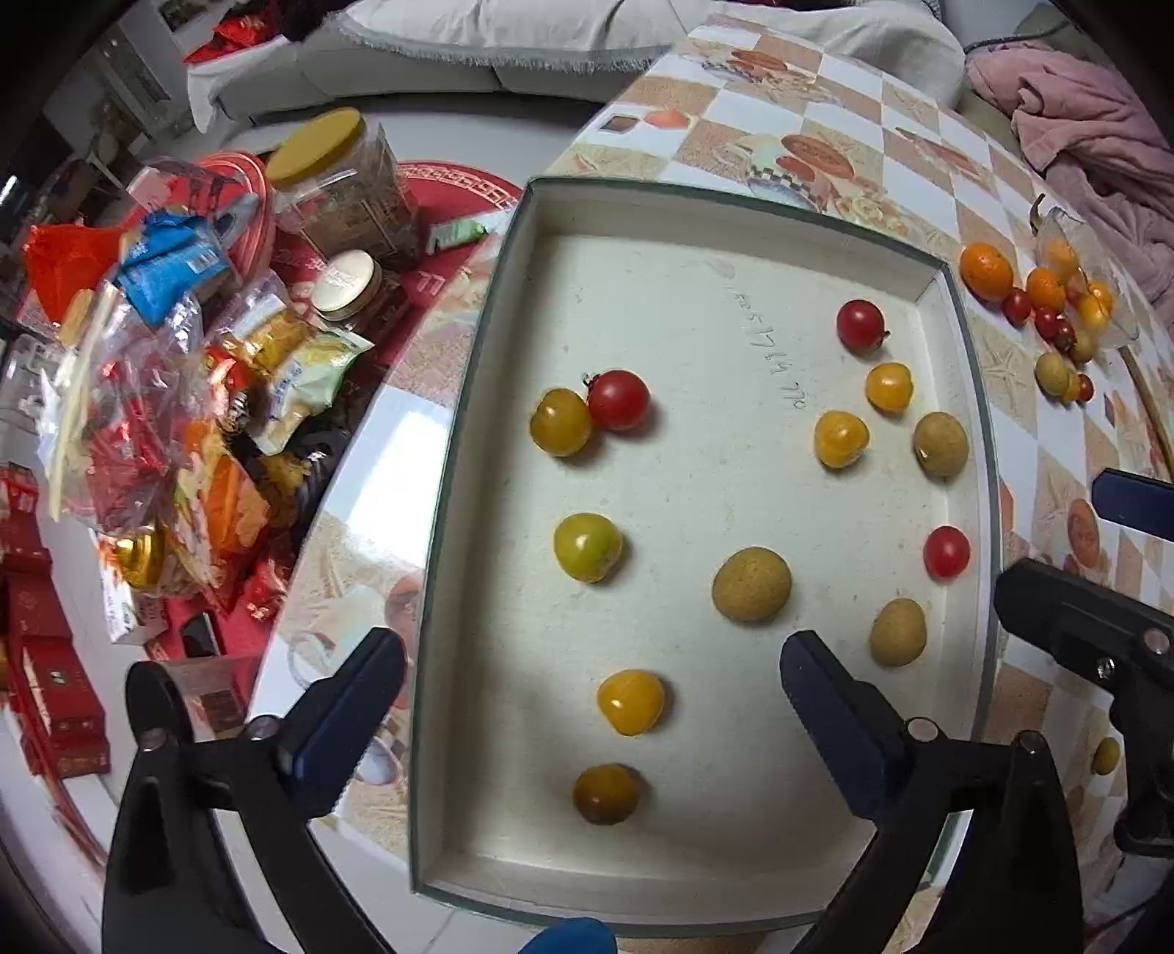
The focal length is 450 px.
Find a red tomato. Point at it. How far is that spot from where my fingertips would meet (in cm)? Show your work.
Where the fingertips would meet: pixel (590, 619), depth ≈ 13.1 cm
Red tomato: pixel (617, 395), depth ≈ 15.3 cm
Forward = object depth − fingertip depth = 15.3 − 13.1 = 2.2 cm
Right of the fingertips ≈ 0.9 cm
Down from the fingertips ≈ -7.1 cm
Straight-line distance = √(forward² + right² + down²) = √(2.2² + 0.9² + (-7.1)²) = 7.5 cm
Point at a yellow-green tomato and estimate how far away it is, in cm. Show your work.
Location: (588, 544)
Edges: (562, 521), (611, 570)
Size in the image = √((611 − 562)² + (570 − 521)²) = 69 px
Actual size ≈ 2.2 cm
Distance from the camera = focal length × actual size ÷ size in the image = 450 × 2.2 ÷ 69 = 14.3 cm
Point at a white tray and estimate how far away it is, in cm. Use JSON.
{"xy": [666, 282], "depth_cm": 18.3}
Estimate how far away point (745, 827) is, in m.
0.137
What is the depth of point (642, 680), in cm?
13.7
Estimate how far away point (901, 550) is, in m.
0.156
